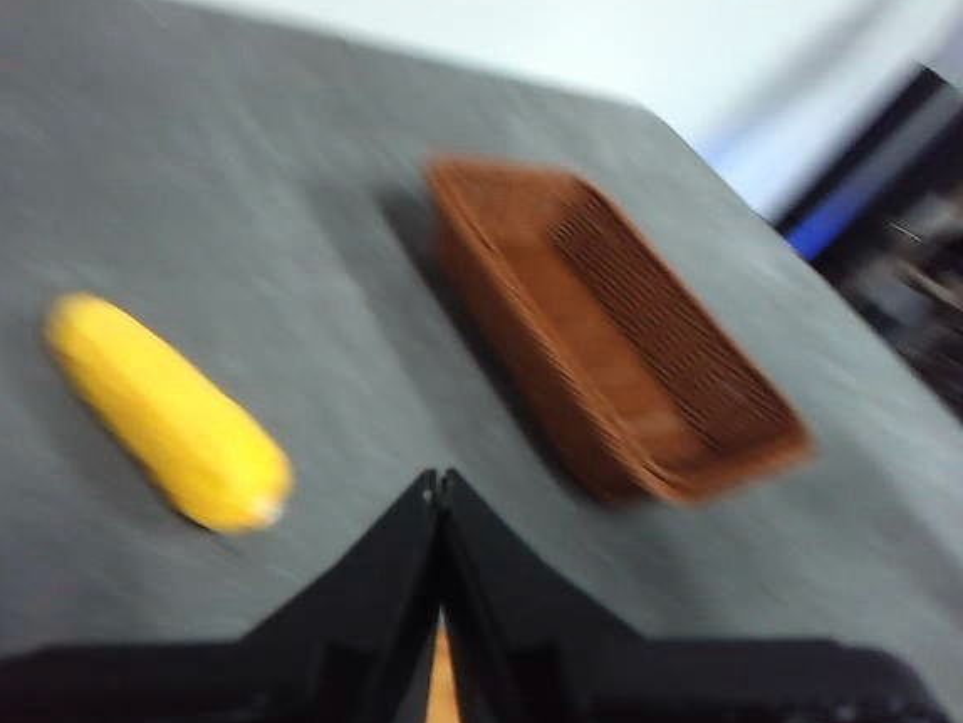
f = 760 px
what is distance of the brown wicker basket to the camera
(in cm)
56.4
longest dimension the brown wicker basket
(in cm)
28.8
